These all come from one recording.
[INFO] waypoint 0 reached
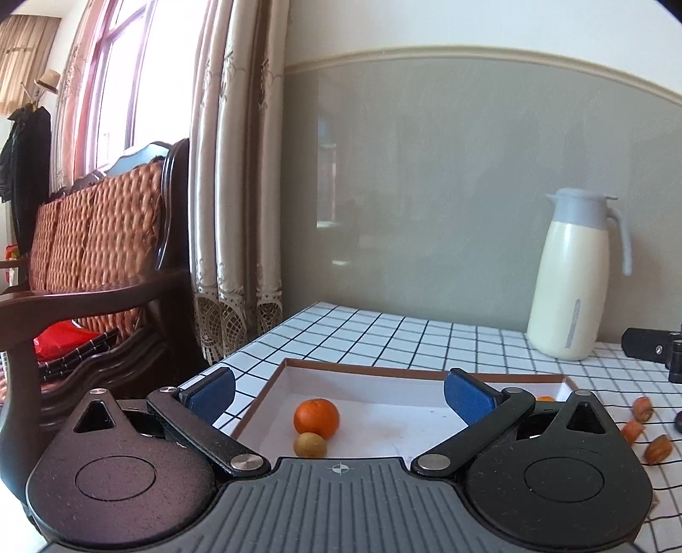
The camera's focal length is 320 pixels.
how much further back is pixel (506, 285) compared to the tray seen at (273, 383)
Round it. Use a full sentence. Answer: Pixel (506, 285) is farther from the camera than the tray seen at (273, 383) by 10 inches.
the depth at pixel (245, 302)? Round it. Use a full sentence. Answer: Pixel (245, 302) appears at a camera distance of 26 inches.
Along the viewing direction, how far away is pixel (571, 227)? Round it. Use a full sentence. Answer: In camera coordinates, pixel (571, 227) has a depth of 15 inches.
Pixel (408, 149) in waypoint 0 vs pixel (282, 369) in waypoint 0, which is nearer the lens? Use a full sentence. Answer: Out of pixel (408, 149) in waypoint 0 and pixel (282, 369) in waypoint 0, closest to the camera is pixel (282, 369) in waypoint 0.
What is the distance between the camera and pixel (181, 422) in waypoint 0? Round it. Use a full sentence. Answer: The z-distance from the camera to pixel (181, 422) in waypoint 0 is 3 inches.
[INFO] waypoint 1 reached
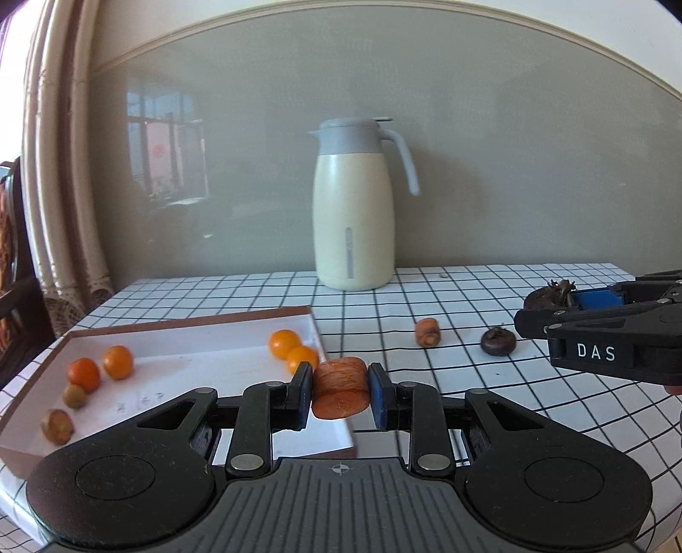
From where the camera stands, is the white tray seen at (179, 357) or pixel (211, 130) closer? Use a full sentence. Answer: Weighing the white tray seen at (179, 357) against pixel (211, 130) for camera distance, the nearer is the white tray seen at (179, 357).
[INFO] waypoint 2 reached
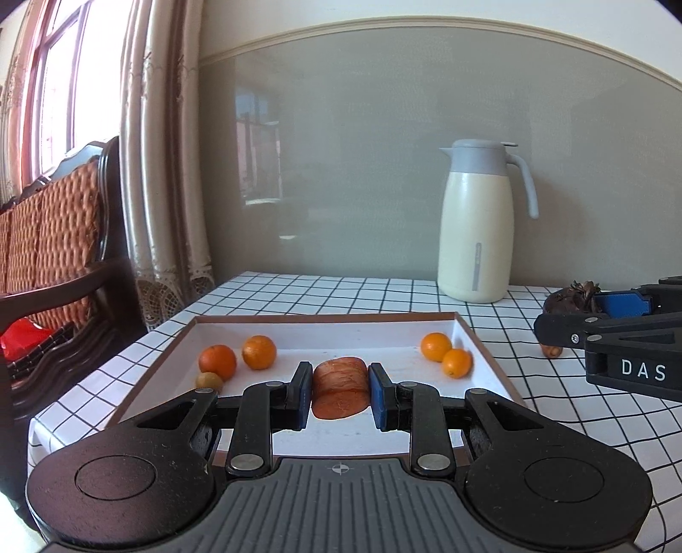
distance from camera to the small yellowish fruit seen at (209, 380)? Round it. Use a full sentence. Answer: Along the camera's viewing axis, the small yellowish fruit seen at (209, 380) is 11 inches out.
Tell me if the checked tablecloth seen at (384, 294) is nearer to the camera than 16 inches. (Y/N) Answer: N
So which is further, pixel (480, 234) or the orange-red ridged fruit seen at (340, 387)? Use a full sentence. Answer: Comparing how far pixel (480, 234) and the orange-red ridged fruit seen at (340, 387) are from the camera, the farther is pixel (480, 234).
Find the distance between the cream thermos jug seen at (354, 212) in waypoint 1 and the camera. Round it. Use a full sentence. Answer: The image puts the cream thermos jug seen at (354, 212) in waypoint 1 at a depth of 18 inches.
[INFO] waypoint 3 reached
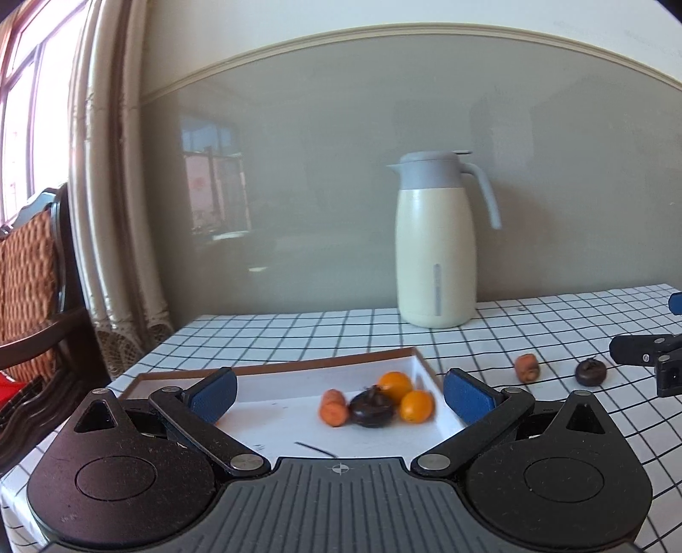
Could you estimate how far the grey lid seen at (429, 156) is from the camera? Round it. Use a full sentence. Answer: The estimated depth of the grey lid seen at (429, 156) from the camera is 17 inches.
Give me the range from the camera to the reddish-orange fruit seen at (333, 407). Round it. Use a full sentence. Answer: The image puts the reddish-orange fruit seen at (333, 407) at a depth of 11 inches.
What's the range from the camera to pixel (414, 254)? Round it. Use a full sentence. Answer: Measured from the camera, pixel (414, 254) is 18 inches away.
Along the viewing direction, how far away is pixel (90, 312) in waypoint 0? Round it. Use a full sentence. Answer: The range from the camera to pixel (90, 312) in waypoint 0 is 18 inches.
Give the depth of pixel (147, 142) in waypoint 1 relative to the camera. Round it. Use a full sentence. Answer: The z-distance from the camera to pixel (147, 142) in waypoint 1 is 21 inches.
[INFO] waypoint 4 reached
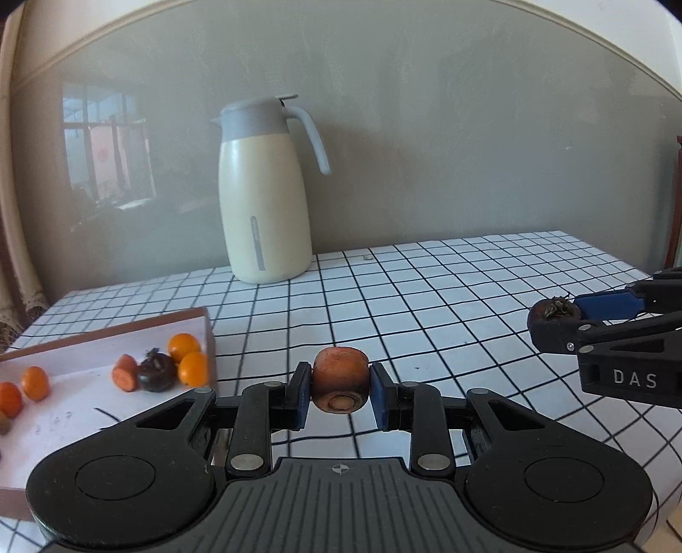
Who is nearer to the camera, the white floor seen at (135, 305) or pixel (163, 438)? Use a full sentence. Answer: Out of the white floor seen at (135, 305) and pixel (163, 438), closest to the camera is pixel (163, 438).
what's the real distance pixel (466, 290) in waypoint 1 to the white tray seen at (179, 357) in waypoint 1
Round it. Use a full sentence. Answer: The Euclidean distance from pixel (466, 290) in waypoint 1 to the white tray seen at (179, 357) in waypoint 1 measures 17 inches.
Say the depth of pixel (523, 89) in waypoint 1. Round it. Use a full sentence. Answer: The depth of pixel (523, 89) in waypoint 1 is 19 inches.
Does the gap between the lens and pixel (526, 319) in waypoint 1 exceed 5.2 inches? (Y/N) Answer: Y
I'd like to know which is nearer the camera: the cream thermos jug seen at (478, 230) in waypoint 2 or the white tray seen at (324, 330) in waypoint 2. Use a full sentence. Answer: In the depth comparison of the cream thermos jug seen at (478, 230) in waypoint 2 and the white tray seen at (324, 330) in waypoint 2, the closer one is the white tray.
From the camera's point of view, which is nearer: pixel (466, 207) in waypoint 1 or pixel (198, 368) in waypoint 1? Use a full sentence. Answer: Of pixel (466, 207) in waypoint 1 and pixel (198, 368) in waypoint 1, the camera is closer to pixel (198, 368) in waypoint 1.
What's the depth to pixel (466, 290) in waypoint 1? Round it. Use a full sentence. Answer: The distance from the camera to pixel (466, 290) in waypoint 1 is 19 inches.
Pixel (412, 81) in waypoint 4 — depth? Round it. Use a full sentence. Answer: The z-distance from the camera to pixel (412, 81) in waypoint 4 is 19 inches.
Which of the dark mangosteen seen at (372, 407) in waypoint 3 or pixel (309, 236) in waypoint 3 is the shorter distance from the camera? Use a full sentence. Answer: Of the dark mangosteen seen at (372, 407) in waypoint 3 and pixel (309, 236) in waypoint 3, the camera is closer to the dark mangosteen seen at (372, 407) in waypoint 3.
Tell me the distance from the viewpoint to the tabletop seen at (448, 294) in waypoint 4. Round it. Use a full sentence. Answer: Looking through the camera, the tabletop seen at (448, 294) in waypoint 4 is about 16 inches away.
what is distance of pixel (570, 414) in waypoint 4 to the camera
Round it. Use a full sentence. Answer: Looking through the camera, pixel (570, 414) in waypoint 4 is about 8 inches away.
